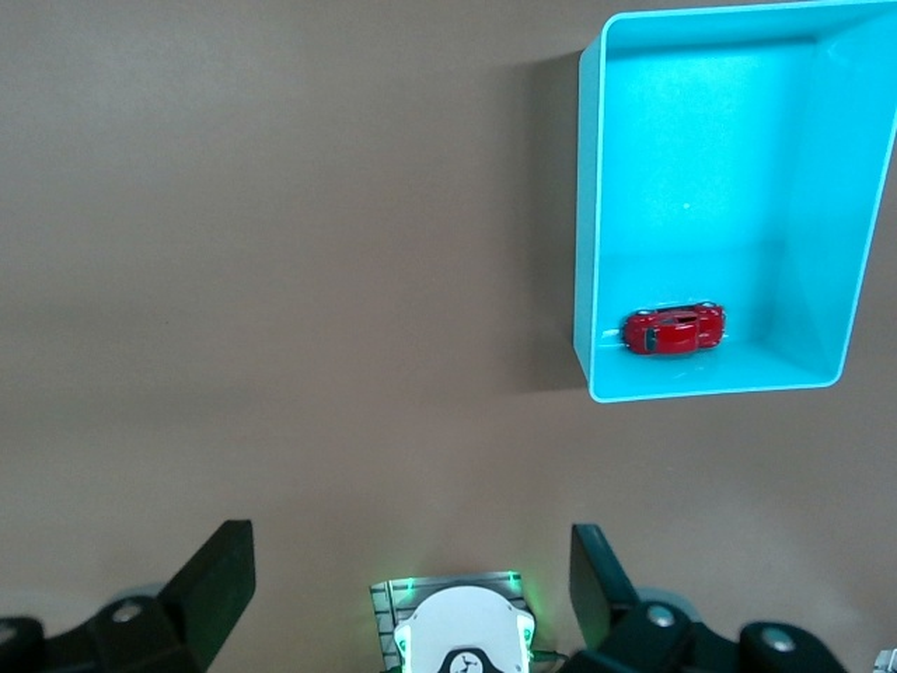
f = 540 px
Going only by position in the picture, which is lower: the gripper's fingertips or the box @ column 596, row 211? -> the gripper's fingertips
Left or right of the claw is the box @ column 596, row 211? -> right
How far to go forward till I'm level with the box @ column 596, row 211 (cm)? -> 30.4
